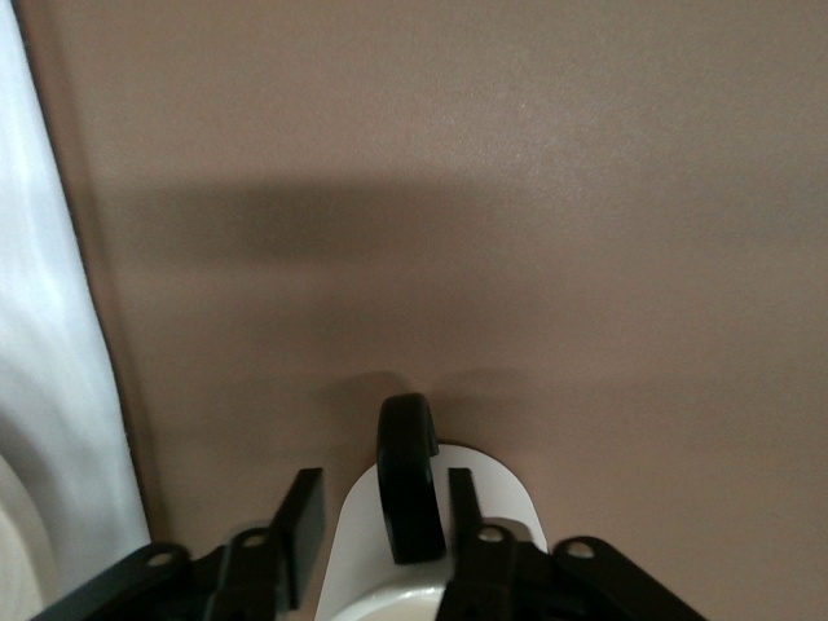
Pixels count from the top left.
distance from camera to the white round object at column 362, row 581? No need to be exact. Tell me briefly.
About 145 millimeters from the camera.

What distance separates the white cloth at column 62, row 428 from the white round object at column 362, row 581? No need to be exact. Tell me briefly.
Roughly 153 millimeters in a straight line.

